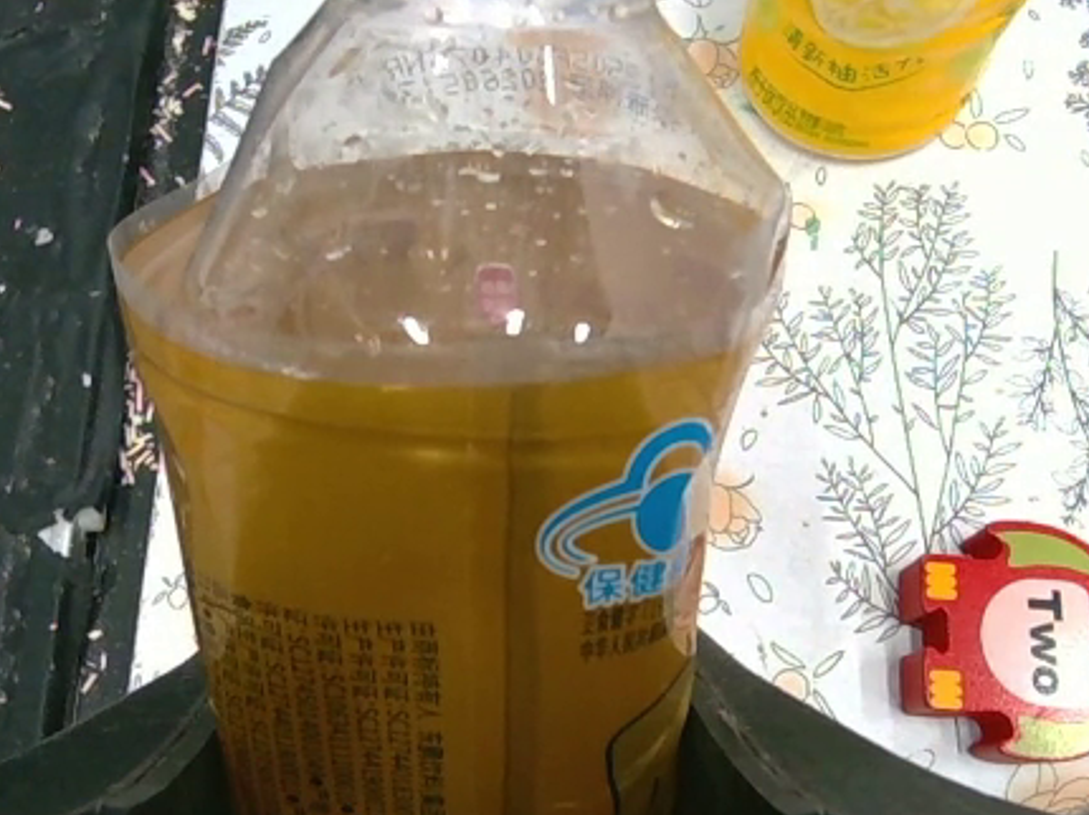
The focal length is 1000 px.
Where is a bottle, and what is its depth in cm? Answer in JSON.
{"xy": [441, 345], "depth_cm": 6.8}
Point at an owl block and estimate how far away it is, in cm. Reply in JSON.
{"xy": [1077, 651], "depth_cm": 22.2}
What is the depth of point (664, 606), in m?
0.080
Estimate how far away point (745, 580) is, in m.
0.252
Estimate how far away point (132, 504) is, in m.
0.281
